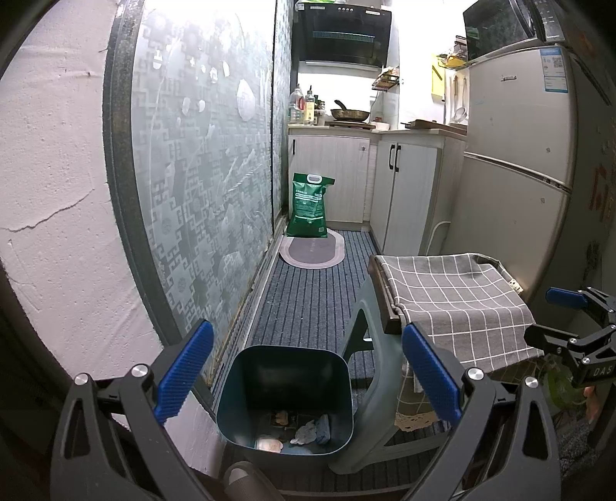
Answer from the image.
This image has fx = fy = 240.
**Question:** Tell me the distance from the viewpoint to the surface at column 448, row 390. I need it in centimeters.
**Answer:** It's about 6.2cm away.

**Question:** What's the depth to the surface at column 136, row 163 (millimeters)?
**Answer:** Roughly 241mm.

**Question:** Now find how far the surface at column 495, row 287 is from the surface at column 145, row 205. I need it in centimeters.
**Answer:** Straight line: 60.8cm.

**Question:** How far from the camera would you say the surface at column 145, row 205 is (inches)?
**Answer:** Depth: 11.0in.

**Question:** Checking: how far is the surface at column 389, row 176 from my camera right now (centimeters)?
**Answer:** It's 117.5cm away.

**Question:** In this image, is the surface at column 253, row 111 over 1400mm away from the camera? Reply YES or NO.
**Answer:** NO

